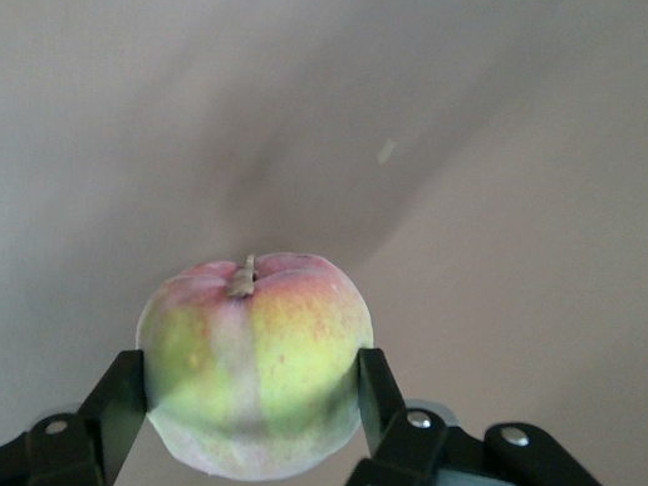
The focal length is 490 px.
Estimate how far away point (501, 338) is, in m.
0.282
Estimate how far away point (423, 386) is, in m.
0.283
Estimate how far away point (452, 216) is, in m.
0.251
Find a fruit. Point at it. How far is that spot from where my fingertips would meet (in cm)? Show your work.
Where the fingertips would meet: at (251, 366), depth ~ 16.4 cm
Fruit: at (250, 347), depth ~ 13.3 cm
Forward = object depth - fingertip depth = 13.3 - 16.4 = -3.1 cm
Right of the fingertips ~ 0.2 cm
Down from the fingertips ~ -1.6 cm
Total distance = sqrt(forward**2 + right**2 + down**2) = sqrt((-3.1)**2 + 0.2**2 + (-1.6)**2) = 3.5 cm
